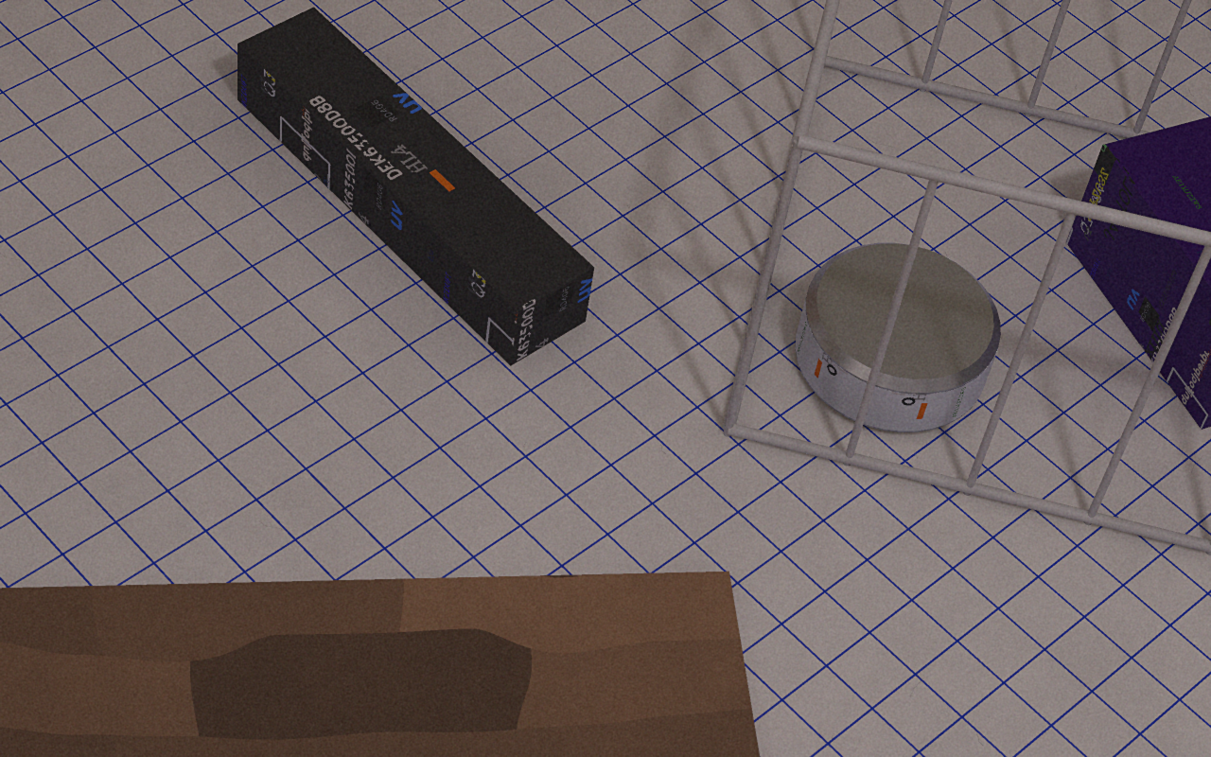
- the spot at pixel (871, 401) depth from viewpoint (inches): 41.4
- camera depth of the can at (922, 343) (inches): 41.6
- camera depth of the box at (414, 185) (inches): 42.4
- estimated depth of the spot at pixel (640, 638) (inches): 38.7
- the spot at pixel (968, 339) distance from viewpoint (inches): 41.8
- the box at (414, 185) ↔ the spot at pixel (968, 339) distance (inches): 9.7
